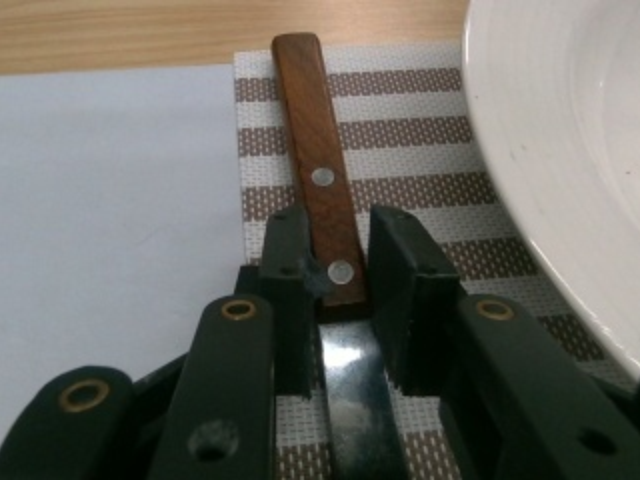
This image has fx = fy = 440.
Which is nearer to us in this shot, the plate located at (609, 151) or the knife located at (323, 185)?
The knife.

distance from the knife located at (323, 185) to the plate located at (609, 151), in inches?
3.3 inches.

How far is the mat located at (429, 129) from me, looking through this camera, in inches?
5.5 inches.

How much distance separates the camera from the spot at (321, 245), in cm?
9.4 centimetres.

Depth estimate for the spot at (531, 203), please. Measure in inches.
3.4 inches.

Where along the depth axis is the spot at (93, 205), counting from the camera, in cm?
11.9 centimetres.

